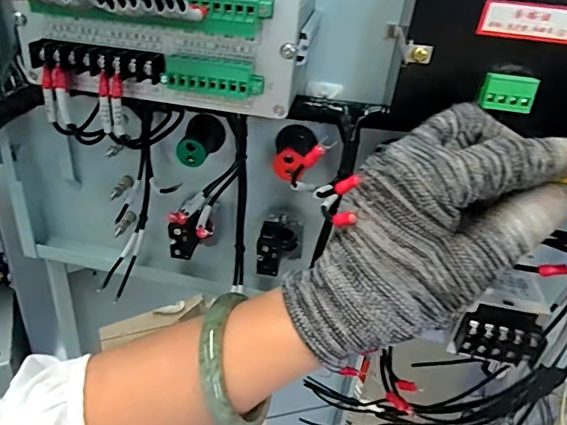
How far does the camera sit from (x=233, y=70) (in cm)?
21.5

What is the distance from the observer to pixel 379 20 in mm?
274

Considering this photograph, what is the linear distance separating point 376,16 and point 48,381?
0.277m

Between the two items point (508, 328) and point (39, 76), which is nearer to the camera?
point (39, 76)

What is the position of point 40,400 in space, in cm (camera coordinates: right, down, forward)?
(-12.7, 9.8, 23.6)

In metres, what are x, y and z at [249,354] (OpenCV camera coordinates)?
(-0.018, 0.071, 0.234)

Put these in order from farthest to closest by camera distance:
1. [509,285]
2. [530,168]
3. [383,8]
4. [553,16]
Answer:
[509,285]
[383,8]
[553,16]
[530,168]

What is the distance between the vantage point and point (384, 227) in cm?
19.9

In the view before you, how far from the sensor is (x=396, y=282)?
200 mm

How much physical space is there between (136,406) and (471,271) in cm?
17.8

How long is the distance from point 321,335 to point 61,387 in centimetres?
14.4

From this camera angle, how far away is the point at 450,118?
0.214 meters

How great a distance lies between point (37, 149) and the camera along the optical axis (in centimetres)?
34.7

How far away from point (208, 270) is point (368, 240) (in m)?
0.217

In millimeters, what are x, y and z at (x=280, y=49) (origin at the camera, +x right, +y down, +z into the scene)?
(-2, -77, 216)

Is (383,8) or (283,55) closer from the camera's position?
(283,55)

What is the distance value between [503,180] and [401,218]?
4.2 centimetres

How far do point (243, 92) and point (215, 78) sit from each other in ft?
0.050

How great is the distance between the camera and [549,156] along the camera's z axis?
7.53 inches

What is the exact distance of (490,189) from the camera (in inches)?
7.62

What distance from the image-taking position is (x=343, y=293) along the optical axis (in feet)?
0.703

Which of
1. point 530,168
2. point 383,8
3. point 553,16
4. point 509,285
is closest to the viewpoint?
point 530,168

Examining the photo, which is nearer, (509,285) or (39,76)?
(39,76)
